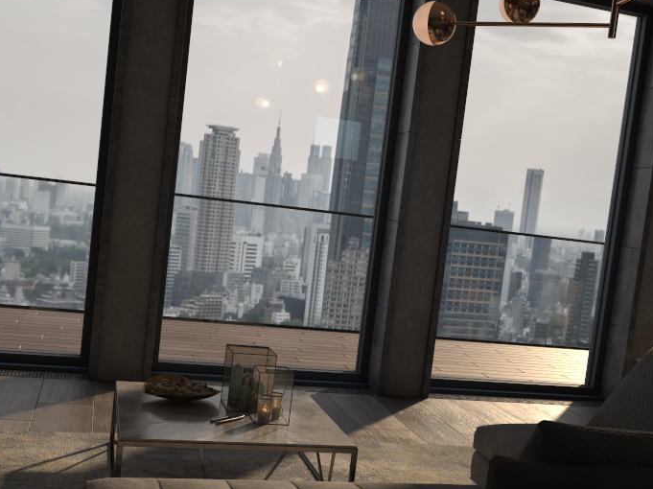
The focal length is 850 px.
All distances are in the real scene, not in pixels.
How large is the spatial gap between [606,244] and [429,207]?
63.7 inches

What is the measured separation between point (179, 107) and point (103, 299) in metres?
1.33

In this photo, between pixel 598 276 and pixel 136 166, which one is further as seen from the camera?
pixel 598 276

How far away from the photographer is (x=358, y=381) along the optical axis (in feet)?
19.7

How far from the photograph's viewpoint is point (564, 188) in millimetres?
6349

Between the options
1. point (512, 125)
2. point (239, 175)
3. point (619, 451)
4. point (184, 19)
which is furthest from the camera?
point (512, 125)

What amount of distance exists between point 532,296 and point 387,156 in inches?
61.7

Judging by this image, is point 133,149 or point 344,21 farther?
point 344,21

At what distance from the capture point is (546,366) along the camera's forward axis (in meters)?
6.43

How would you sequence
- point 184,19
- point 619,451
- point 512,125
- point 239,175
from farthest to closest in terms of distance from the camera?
point 512,125 > point 239,175 > point 184,19 > point 619,451

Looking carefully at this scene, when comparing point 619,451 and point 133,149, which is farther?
point 133,149

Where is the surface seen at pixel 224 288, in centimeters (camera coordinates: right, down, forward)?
(-69, 30, 576)

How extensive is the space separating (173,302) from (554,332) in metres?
2.88

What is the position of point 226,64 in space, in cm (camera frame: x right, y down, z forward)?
(-66, -118, 565)

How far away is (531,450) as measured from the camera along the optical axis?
7.08 ft

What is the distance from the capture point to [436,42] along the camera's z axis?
3770 mm

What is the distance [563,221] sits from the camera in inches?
251

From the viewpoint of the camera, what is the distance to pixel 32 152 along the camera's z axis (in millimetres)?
5390

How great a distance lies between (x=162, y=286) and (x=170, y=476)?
2140 millimetres

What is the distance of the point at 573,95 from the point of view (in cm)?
631

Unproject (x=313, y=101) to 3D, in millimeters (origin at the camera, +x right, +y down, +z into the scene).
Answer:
(-90, -974, 5816)

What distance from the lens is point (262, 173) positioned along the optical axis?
18.9 feet

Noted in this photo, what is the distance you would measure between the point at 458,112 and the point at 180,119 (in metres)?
1.86
